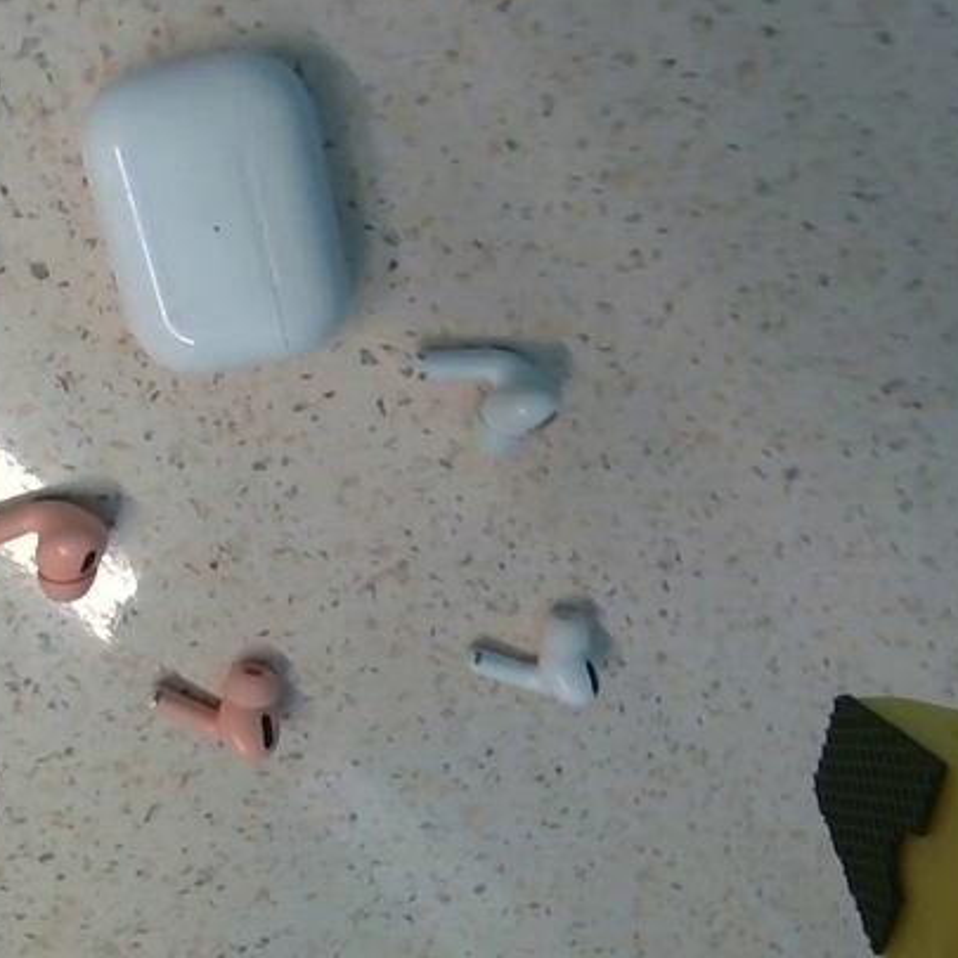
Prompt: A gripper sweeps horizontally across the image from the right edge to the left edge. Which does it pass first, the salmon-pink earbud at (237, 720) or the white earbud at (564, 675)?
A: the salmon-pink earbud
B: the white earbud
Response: B

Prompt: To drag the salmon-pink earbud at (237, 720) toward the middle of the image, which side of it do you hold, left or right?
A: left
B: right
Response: B

